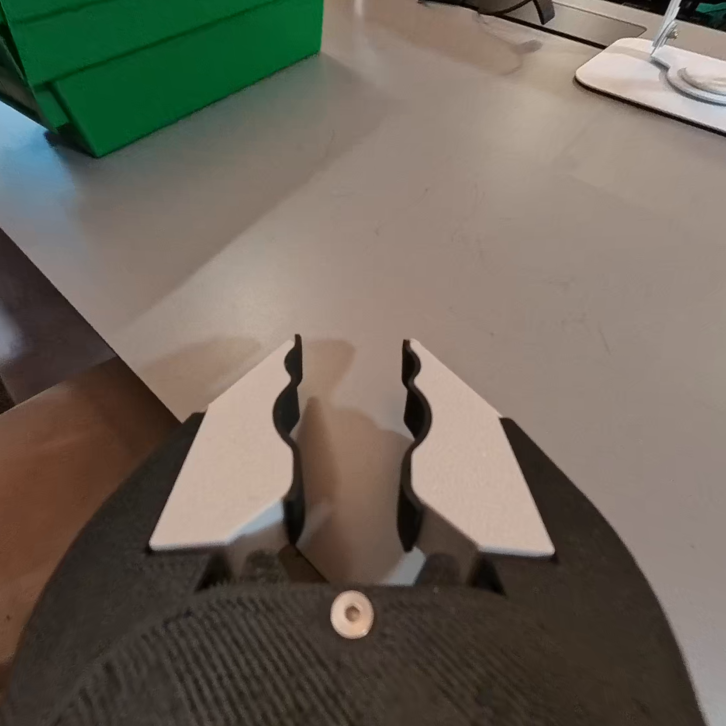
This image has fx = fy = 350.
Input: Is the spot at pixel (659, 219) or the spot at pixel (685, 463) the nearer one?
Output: spot at pixel (685, 463)
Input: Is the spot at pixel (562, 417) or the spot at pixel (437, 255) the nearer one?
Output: spot at pixel (562, 417)
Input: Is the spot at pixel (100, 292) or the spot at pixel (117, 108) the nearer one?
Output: spot at pixel (100, 292)
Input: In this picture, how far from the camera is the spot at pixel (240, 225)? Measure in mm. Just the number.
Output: 227
